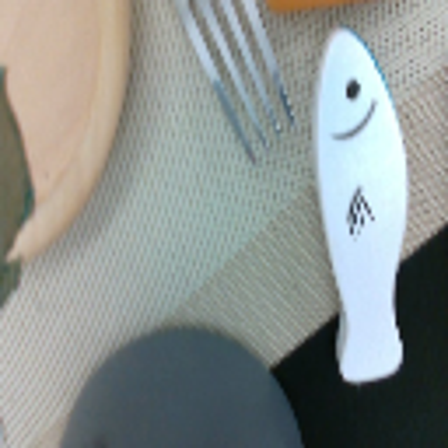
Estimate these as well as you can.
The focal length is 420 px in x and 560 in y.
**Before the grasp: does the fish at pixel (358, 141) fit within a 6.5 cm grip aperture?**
yes

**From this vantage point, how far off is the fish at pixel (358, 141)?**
15.6 cm

